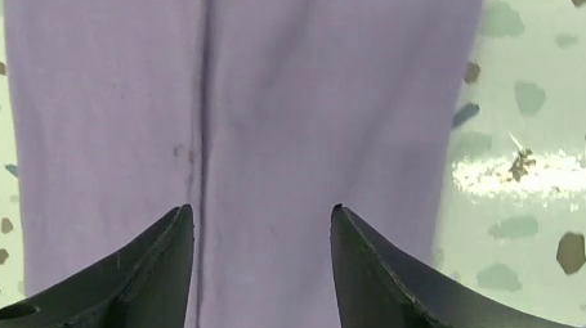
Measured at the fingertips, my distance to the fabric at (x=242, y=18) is 12 centimeters.
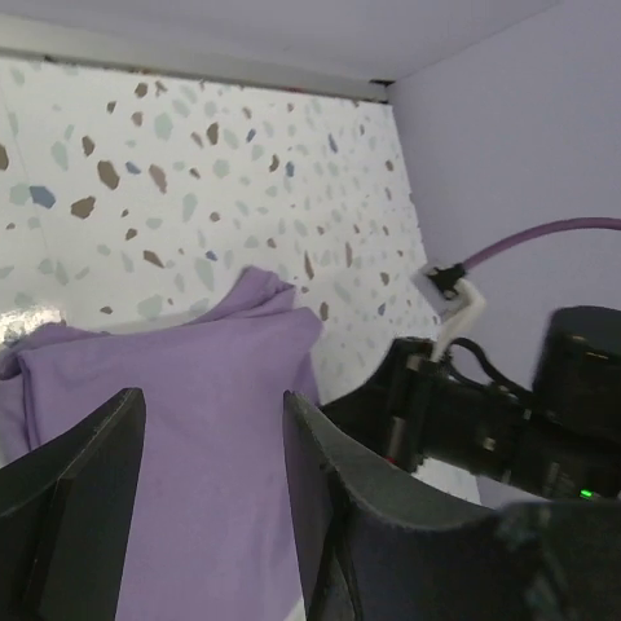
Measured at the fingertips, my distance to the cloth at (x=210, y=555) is 24 centimeters.
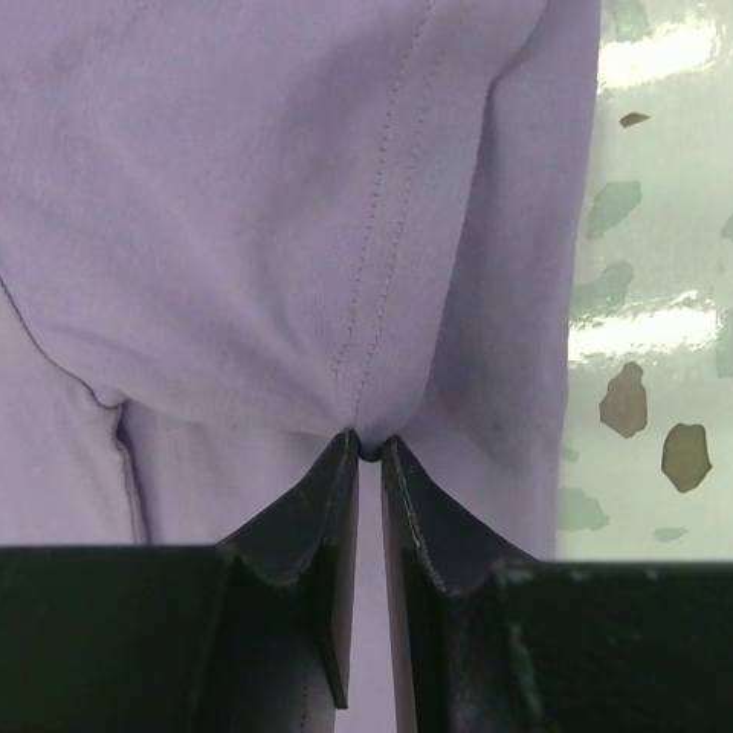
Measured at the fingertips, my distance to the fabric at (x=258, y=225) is 6 centimeters.
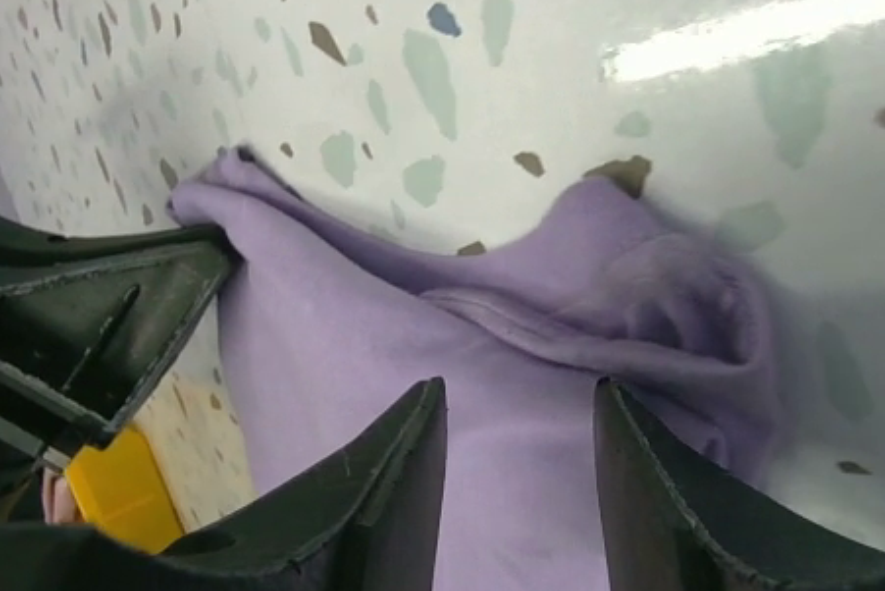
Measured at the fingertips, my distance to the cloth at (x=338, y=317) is 9 centimeters.
